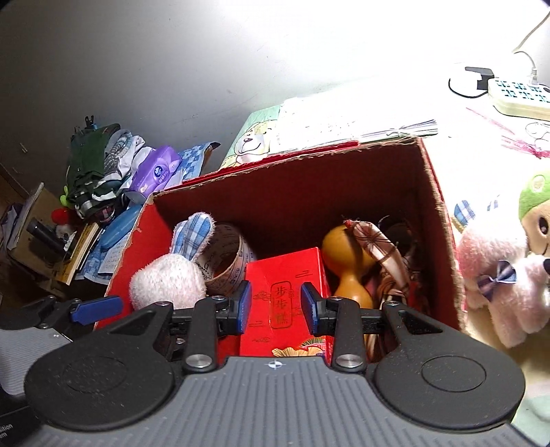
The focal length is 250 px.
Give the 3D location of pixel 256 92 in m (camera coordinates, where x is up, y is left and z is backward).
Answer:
(0.320, 0.048, -0.571)

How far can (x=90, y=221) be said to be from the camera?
2.136 ft

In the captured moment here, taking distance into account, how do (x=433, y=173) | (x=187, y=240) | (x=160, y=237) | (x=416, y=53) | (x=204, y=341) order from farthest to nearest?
1. (x=416, y=53)
2. (x=160, y=237)
3. (x=187, y=240)
4. (x=433, y=173)
5. (x=204, y=341)

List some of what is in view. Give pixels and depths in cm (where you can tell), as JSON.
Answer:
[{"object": "red packet", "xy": [285, 292], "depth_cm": 23.1}, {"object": "box", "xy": [292, 179], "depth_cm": 22.4}, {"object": "rabbit", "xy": [168, 282], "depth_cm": 20.6}, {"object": "pink plush dog", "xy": [505, 272]}, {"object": "orange gourd", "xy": [347, 268], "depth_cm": 22.3}]

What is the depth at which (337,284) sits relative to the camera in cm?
24.1

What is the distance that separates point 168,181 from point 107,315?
480 millimetres

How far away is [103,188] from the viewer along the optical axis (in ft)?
1.890

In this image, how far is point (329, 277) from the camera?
0.245 meters

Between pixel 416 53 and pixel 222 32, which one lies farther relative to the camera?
pixel 222 32

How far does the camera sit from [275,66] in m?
0.504

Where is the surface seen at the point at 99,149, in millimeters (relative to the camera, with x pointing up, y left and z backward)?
(200, 476, -550)

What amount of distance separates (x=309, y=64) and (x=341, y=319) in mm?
557

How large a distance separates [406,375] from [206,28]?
645mm

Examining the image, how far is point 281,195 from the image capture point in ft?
0.790

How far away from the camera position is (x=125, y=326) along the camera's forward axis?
6.9cm

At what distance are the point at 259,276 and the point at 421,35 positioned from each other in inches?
21.46

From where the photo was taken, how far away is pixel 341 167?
8.08 inches

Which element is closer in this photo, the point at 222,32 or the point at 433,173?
the point at 433,173
